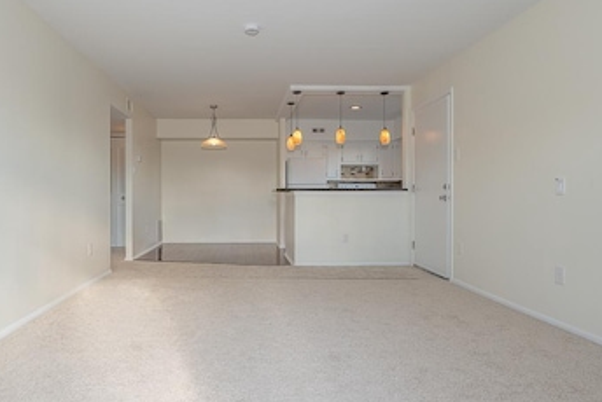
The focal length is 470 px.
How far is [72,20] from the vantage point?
11.8 feet

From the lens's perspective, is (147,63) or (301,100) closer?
(147,63)

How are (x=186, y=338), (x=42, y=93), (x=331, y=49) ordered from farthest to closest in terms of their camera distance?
(x=331, y=49) > (x=42, y=93) > (x=186, y=338)

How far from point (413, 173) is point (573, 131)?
3.02 m

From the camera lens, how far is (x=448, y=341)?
9.95ft

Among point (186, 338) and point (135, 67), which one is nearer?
point (186, 338)

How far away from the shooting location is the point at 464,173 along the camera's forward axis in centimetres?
485

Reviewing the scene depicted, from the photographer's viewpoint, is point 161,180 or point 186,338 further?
point 161,180

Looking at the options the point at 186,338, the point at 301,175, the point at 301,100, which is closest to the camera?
the point at 186,338

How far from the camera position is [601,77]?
3040 millimetres

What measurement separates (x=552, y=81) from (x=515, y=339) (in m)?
1.84

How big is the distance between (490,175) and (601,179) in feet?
4.29

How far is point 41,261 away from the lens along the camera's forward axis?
3.50 metres

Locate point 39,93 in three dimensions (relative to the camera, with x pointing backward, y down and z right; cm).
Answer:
(-347, -85, -207)

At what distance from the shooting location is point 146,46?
4319 mm

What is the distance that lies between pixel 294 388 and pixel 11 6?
3.09 m

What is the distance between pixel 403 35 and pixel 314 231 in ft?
9.52

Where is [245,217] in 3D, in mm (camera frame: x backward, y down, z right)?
(-9514, 338, -1190)

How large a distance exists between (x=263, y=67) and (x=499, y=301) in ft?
10.9

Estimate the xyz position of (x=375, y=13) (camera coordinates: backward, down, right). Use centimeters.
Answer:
(-376, -149, 56)

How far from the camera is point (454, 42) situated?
4589 millimetres

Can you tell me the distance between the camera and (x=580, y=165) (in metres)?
3.24

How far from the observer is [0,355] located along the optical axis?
8.34 ft
